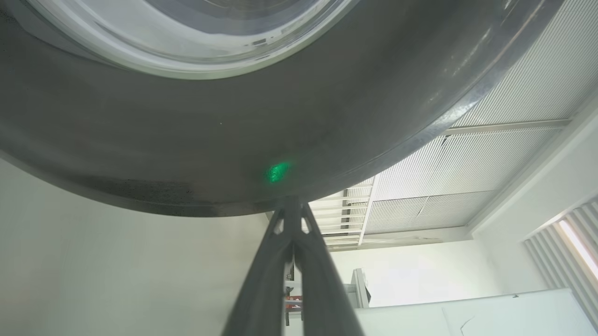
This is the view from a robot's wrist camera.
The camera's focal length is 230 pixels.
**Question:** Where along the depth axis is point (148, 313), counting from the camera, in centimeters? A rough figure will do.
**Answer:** 61 cm

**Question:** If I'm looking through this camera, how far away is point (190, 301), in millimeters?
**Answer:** 803 mm

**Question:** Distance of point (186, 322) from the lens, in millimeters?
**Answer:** 762 mm

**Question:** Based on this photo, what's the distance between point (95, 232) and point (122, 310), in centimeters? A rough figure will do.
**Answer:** 21 cm

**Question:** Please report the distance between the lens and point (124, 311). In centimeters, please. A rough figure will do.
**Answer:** 53 cm

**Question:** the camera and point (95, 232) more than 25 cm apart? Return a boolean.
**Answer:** true

